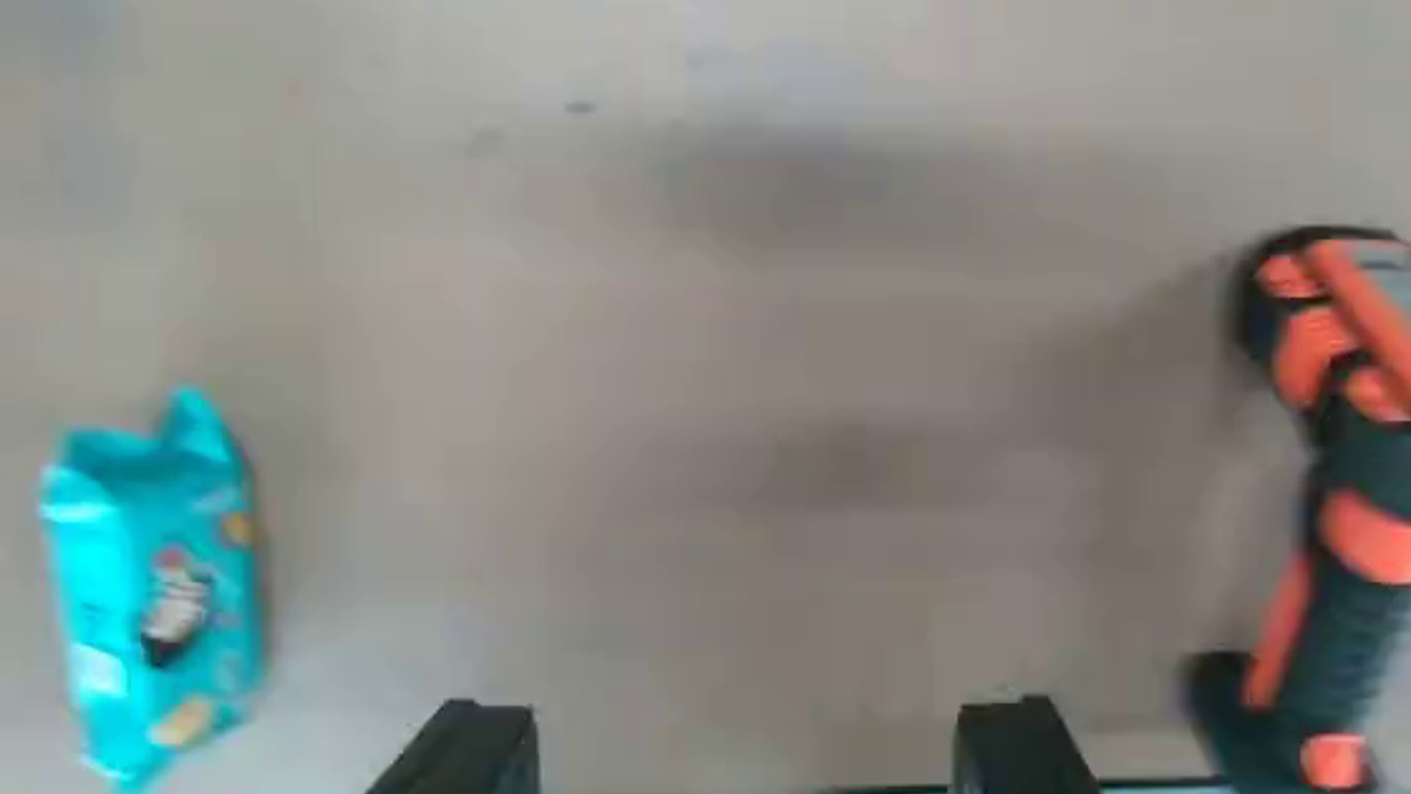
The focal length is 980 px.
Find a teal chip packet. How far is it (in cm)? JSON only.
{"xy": [147, 512], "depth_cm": 29.6}
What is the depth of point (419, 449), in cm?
33.8
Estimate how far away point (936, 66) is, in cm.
30.4
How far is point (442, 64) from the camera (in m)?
0.295
